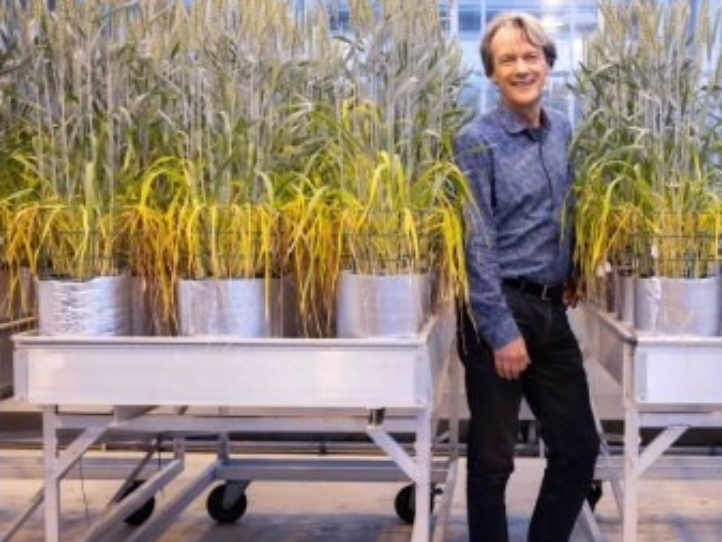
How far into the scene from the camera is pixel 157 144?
2856 mm

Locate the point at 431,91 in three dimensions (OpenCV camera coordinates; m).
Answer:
(0.18, -0.46, 2.69)

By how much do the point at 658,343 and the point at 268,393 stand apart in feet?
2.83

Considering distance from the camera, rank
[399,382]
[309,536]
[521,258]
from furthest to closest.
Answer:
[309,536] > [521,258] > [399,382]

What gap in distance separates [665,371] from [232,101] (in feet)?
3.87

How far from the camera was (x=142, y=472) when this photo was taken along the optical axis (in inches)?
162

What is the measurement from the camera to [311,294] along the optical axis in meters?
2.54

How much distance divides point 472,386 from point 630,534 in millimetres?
601

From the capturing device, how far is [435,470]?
11.9ft

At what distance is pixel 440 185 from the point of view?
2.55 metres

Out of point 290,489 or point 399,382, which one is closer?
point 399,382

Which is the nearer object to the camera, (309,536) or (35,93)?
(35,93)

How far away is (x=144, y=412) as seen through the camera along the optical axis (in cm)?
294

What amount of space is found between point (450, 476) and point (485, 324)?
100cm

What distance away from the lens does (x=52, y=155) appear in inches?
101

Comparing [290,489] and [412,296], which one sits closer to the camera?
[412,296]

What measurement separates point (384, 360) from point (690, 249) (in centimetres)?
79

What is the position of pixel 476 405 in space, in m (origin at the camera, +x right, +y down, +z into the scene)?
(0.31, 0.36, 2.82)

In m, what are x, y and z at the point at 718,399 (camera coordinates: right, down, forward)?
(0.80, 0.29, 2.30)

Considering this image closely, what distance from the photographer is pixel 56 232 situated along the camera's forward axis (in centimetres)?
257

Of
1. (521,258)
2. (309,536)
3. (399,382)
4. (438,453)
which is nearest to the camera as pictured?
(399,382)

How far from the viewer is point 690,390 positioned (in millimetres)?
2304

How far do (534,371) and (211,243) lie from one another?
97cm
